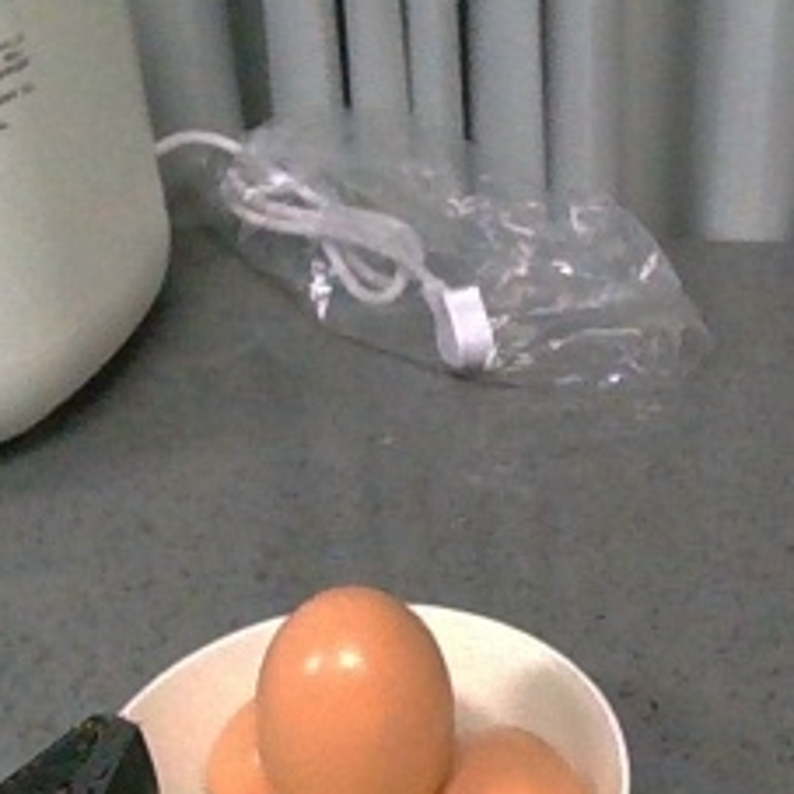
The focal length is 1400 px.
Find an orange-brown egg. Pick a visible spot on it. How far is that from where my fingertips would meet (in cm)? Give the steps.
Where the fingertips would meet: pixel (688, 763), depth: about 10.0 cm
Orange-brown egg: pixel (355, 687), depth: about 28.6 cm
Ahead = object depth - fingertip depth = 28.6 - 10.0 = 18.6 cm
Right of the fingertips: about -5.4 cm
Down from the fingertips: about 2.6 cm
Straight-line distance = sqrt(ahead^2 + right^2 + down^2) = sqrt(18.6^2 + (-5.4)^2 + 2.6^2) = 19.5 cm
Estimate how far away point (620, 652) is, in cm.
41.6
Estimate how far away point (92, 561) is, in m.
0.45
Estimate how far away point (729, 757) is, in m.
0.38
